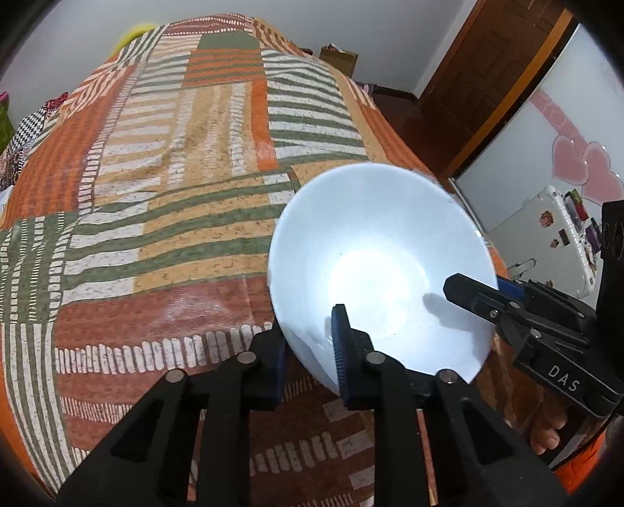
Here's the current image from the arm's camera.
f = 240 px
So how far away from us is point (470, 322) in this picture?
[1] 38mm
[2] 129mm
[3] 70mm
[2]
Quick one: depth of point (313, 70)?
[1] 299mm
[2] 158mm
[1]
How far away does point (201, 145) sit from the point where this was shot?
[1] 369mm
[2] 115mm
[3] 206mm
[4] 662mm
[3]
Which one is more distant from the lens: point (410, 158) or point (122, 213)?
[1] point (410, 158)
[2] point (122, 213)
[1]
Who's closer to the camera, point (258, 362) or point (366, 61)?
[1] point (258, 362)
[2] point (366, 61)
[1]
